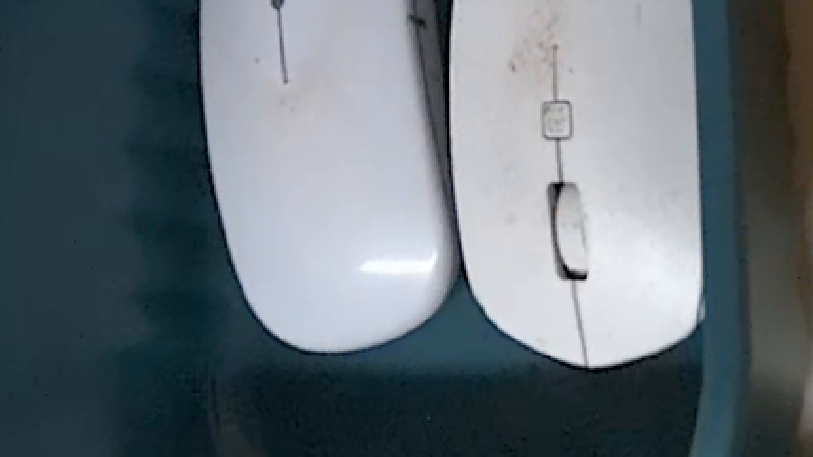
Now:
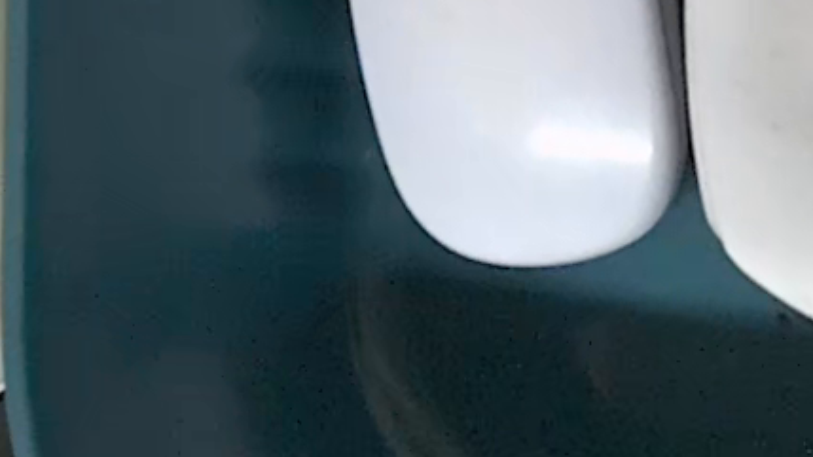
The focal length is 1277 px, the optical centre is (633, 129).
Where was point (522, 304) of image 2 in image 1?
[342, 384]
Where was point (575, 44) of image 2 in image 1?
[377, 178]
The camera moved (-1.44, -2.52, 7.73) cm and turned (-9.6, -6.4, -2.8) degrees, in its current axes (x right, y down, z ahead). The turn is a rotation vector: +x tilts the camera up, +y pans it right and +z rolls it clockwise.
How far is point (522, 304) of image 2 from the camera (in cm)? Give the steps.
In image 1: (342, 384)
Lens distortion: small, but non-square pixels can throw off triangulation
Estimated depth ≈ 21.1 cm
